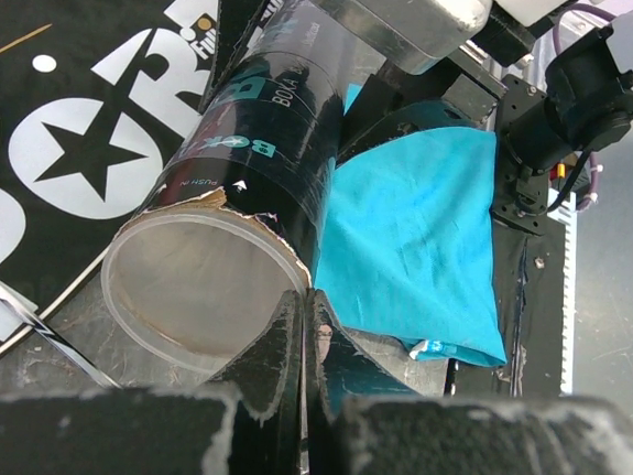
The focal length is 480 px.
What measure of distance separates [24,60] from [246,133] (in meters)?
0.288

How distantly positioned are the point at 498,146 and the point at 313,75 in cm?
34.3

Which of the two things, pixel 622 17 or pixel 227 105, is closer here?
pixel 227 105

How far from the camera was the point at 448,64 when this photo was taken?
17.5 cm

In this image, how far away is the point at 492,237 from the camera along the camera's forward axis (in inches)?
18.34

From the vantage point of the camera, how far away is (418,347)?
1.247 feet

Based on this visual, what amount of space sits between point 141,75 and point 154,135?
0.057m

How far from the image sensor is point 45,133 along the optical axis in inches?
13.33

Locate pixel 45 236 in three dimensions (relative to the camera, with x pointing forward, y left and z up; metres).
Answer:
(0.313, 0.181, 0.001)

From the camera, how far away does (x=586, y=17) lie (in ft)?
2.229

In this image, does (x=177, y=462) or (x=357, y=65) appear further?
(x=357, y=65)

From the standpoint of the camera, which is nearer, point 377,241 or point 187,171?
point 187,171

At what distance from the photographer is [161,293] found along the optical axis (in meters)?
0.158

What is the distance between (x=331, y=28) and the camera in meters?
0.255

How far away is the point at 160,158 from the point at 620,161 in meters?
0.552

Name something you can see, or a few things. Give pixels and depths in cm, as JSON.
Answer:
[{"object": "black SPORT bag", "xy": [90, 141], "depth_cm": 34.8}]

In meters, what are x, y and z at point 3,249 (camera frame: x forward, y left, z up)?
(0.301, 0.201, -0.008)

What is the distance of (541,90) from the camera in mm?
571
